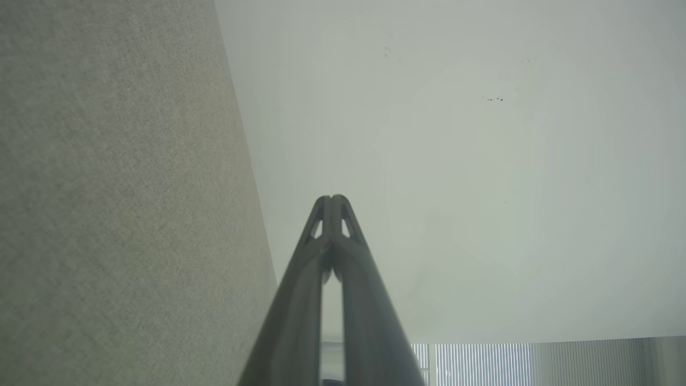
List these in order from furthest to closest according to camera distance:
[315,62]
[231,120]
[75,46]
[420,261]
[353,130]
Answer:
[420,261], [353,130], [315,62], [231,120], [75,46]

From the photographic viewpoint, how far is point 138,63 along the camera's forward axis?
176 millimetres

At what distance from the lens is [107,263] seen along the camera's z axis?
0.15 meters

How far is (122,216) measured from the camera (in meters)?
0.17

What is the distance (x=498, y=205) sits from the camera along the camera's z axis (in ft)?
2.04

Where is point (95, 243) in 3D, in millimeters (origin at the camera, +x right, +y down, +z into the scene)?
(-141, 34, 146)

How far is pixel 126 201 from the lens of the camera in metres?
0.17

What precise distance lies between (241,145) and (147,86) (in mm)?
180

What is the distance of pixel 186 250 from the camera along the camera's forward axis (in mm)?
231

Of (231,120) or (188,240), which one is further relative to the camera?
(231,120)

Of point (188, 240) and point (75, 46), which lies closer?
point (75, 46)

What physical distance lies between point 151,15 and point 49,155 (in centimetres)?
13.0

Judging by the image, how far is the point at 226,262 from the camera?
1.023 feet

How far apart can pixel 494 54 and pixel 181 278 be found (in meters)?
0.58

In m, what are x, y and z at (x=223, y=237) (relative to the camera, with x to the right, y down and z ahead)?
(-0.135, 0.061, 0.303)

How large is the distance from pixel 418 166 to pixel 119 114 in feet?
1.68

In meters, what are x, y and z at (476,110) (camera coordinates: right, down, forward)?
(0.261, -0.142, 0.500)

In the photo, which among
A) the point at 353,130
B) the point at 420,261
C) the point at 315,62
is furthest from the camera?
the point at 420,261

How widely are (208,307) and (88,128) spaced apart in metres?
0.20

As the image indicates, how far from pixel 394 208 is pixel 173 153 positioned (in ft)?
1.69

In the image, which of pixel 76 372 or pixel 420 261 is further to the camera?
pixel 420 261

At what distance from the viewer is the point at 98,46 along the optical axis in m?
0.14

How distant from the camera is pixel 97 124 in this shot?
147 millimetres
